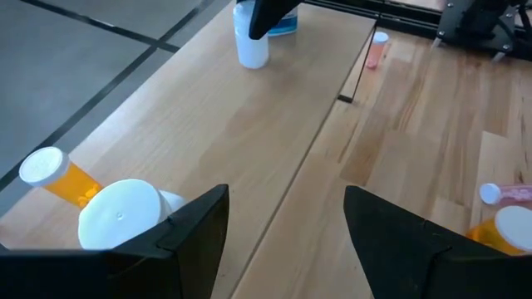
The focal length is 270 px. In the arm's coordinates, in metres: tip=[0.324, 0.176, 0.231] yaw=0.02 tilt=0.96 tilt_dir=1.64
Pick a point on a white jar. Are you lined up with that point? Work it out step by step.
White jar: at (120, 213)
Where the gripper would land if lowered vertically: (291, 290)
Offset right in the picture ~ -0.080 m
Offset up in the picture ~ 0.001 m
Picture right, in the arm's axes = (cos(yaw), sin(yaw)) = (cos(0.02), sin(0.02)) = (1.000, 0.020)
Picture up, in the arm's axes = (-sin(yaw), cos(yaw)) = (-0.020, 1.000)
Move = offset right * picture right + offset up * picture up = -0.080 * (1.000, 0.020) + 0.001 * (-0.020, 1.000) = (-0.080, -0.001) m
New position = tip + move = (0.324, 0.176) + (-0.080, -0.001) = (0.244, 0.175) m
Length of the move = sqrt((-0.080)**2 + (-0.001)**2) = 0.080 m
Lined up (within 0.02 m)? 0.080 >= 0.02, so no
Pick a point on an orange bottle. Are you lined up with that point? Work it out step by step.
Orange bottle: at (57, 176)
Where the gripper would land if lowered vertically: (291, 290)
Offset right in the picture ~ -0.144 m
Offset up in the picture ~ 0.036 m
Picture right, in the arm's axes = (cos(yaw), sin(yaw)) = (cos(0.02), sin(0.02)) = (1.000, 0.020)
Picture up, in the arm's axes = (-sin(yaw), cos(yaw)) = (-0.020, 1.000)
Move = offset right * picture right + offset up * picture up = -0.144 * (1.000, 0.020) + 0.036 * (-0.020, 1.000) = (-0.145, 0.033) m
New position = tip + move = (0.324, 0.176) + (-0.145, 0.033) = (0.179, 0.209) m
Length of the move = sqrt((-0.145)**2 + 0.033**2) = 0.149 m
Lined up (within 0.02 m)? 0.149 >= 0.02, so no
